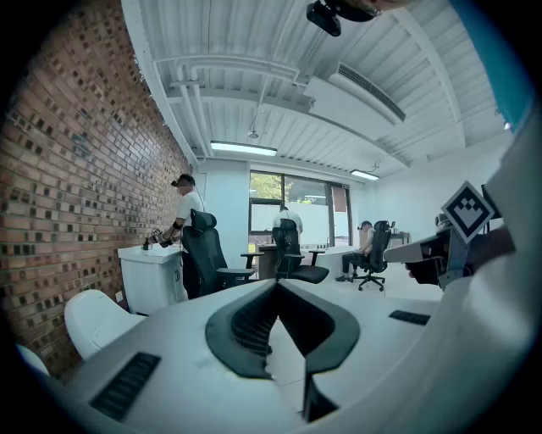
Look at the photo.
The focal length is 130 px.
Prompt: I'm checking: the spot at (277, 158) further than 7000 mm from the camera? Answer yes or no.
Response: No.

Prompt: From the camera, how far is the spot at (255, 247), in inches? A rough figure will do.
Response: It's roughly 103 in from the lens.

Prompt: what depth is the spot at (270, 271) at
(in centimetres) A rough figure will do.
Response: It's about 230 cm away.

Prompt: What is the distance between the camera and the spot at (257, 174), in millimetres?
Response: 3399 mm or so.

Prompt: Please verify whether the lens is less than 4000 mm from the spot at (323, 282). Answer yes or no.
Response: Yes.

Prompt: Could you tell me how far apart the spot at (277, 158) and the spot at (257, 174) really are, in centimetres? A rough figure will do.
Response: Estimated: 68 cm.

